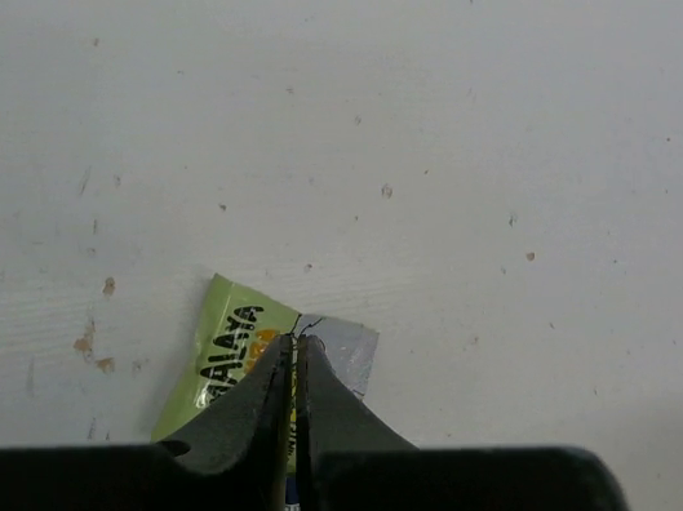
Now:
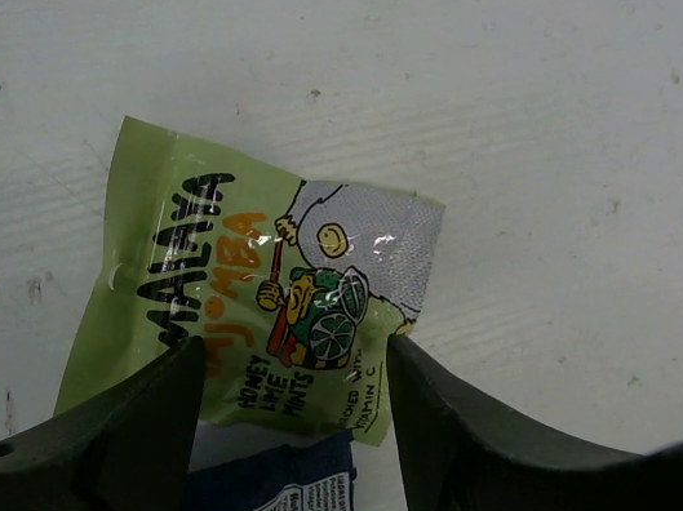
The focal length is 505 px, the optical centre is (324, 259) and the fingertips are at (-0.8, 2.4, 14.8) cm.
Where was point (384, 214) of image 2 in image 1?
[345, 336]
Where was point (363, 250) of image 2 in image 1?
[333, 356]
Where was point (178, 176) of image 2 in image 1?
[231, 306]
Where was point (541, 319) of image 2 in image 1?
[435, 407]
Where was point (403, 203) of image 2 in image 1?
[356, 330]
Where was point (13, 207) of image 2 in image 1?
[133, 317]
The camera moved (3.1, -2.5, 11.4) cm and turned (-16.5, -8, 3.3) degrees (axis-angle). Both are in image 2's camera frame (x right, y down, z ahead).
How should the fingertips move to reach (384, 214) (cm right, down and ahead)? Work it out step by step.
Same point in image 1: (345, 336)
Lens distortion: small
Without the rotation = (345, 336) rotated by (16.5, 8, -3.3) degrees = (417, 186)
Parallax in x = 417 − 384 = 33 px
Pixels from centre = 417 − 324 = 93 px
Depth = (focal length × move right − pixels from centre × move ahead) ÷ parallax = (505 × 3.1 − 93 × 11.4) ÷ 33 = (1565.5 − 1060.2) ÷ 33 = 505.3 ÷ 33 = 15.3 cm
Right of the camera = (x − centre x) × depth ÷ focal length = (384 − 324) × 15.3 ÷ 505 = 1.8 cm
Down from the camera = (y − centre y) × depth ÷ focal length = (214 − 259) × 15.3 ÷ 505 = -1.4 cm
From the fingertips = (right, down, depth) − fingertips = (1.8, -1.4, 15.3) − (-0.8, 2.4, 14.8) = (2.6, -3.8, 0.5) cm
Would closing now pinch that exact spot? no
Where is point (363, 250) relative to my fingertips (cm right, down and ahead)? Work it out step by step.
Same point in image 1: (333, 356)
Lens distortion: small
Without the rotation = (333, 356) rotated by (16.5, 8, -3.3) degrees = (405, 207)
Parallax in y = 207 − 250 = -43 px
Pixels from centre = 207 − 259 = -52 px
Depth = (focal length × move down − pixels from centre × move ahead) ÷ parallax = (505 × (-2.5) − (-52) × 11.4) ÷ (-43) = (-1262.5 − (-592.8)) ÷ (-43) = -669.7 ÷ (-43) = 15.6 cm
Right of the camera = (x − centre x) × depth ÷ focal length = (363 − 324) × 15.6 ÷ 505 = 1.2 cm
Down from the camera = (y − centre y) × depth ÷ focal length = (250 − 259) × 15.6 ÷ 505 = -0.3 cm
From the fingertips = (right, down, depth) − fingertips = (1.2, -0.3, 15.6) − (-0.8, 2.4, 14.8) = (2.0, -2.7, 0.8) cm
Would closing now pinch that exact spot? no
